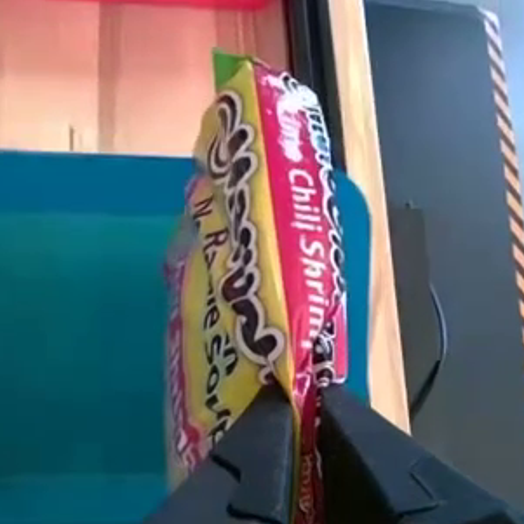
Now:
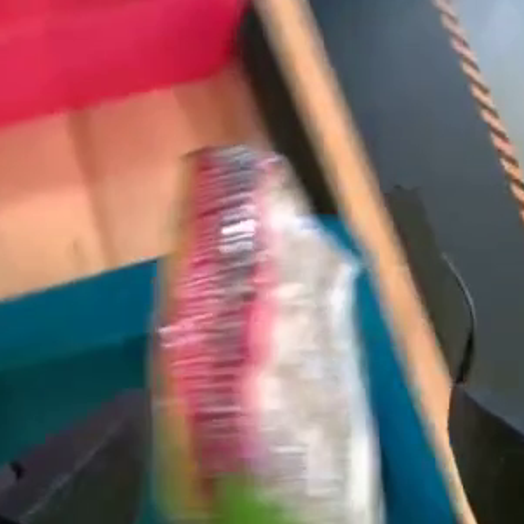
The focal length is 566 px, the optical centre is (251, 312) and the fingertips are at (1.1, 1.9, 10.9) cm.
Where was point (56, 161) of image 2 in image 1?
[74, 49]
